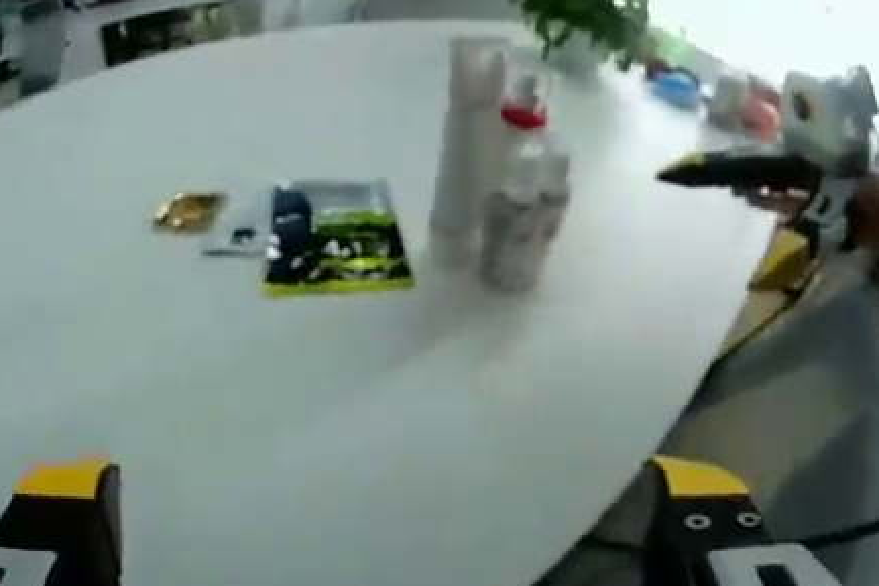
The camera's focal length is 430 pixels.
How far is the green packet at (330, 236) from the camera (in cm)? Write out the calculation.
Real size ≈ 11.7 cm
Edges: (268, 240), (398, 233)
Apparent size = √((398 − 268)² + (240 − 233)²) = 130 px
Depth = focal length × real size ÷ apparent size = 430 × 11.7 ÷ 130 = 38.7 cm
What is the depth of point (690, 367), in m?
0.29
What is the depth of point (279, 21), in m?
2.53
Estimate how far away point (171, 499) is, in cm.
20.5
